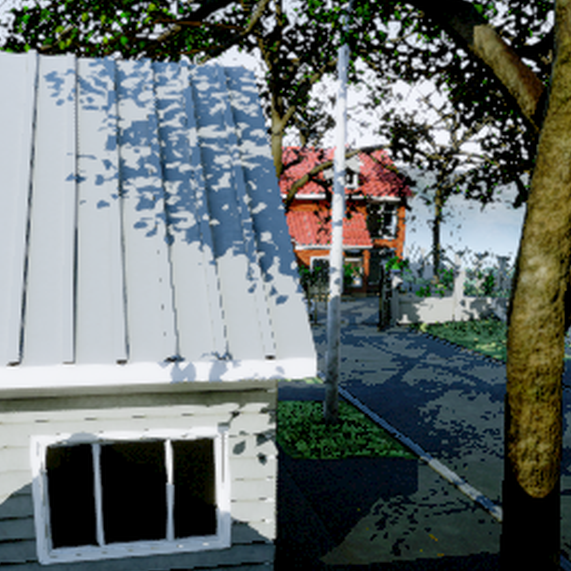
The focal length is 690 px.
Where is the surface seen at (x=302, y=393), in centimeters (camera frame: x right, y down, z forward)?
(47, 304, 1903)

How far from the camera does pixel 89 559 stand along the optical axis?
6.89 meters

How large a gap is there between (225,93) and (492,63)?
345 centimetres

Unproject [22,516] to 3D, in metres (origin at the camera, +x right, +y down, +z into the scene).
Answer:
(-2.68, 2.34, 6.70)

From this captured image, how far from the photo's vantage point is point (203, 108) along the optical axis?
9.10 metres

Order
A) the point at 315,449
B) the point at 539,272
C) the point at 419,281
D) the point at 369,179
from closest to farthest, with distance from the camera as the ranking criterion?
the point at 539,272, the point at 315,449, the point at 369,179, the point at 419,281

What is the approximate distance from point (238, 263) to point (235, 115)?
255 centimetres

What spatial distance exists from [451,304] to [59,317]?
95.3 ft

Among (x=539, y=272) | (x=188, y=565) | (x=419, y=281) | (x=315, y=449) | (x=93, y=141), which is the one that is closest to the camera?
(x=539, y=272)

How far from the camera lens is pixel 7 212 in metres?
7.35

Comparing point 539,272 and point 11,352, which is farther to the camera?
point 539,272

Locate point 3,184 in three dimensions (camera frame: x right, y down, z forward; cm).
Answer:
(-304, -105, 761)

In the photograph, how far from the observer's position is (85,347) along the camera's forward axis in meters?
6.38

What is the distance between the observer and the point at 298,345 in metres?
6.84

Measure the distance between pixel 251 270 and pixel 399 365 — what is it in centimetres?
1689

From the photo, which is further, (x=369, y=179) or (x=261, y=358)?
(x=369, y=179)

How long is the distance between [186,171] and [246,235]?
1.22 meters

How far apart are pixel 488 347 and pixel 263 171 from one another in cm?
2066

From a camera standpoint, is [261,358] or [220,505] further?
[220,505]

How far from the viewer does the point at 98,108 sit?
873cm

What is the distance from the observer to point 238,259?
747 centimetres

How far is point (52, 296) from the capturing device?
22.1 ft

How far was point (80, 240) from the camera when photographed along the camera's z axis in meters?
7.27
